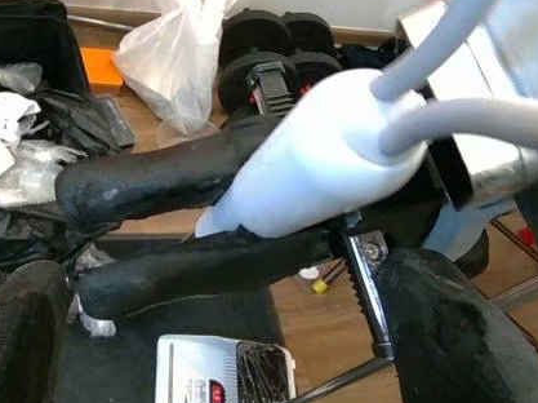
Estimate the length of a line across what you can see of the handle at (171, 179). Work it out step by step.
True span ≈ 1.6 cm
Opposite edges: (164, 149), (179, 207)
Apparent span = √((179 − 164)² + (207 − 149)²) = 60 px
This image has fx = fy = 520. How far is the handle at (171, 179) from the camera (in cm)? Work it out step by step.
Distance from the camera = focal length × true span ÷ apparent span = 520 × 1.6 ÷ 60 = 13.9 cm
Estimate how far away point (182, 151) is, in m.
0.143
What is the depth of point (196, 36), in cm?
105.8
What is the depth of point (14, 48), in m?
0.876
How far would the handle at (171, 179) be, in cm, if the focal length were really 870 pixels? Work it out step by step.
Distance from the camera = focal length × true span ÷ apparent span = 870 × 1.6 ÷ 60 = 23.2 cm
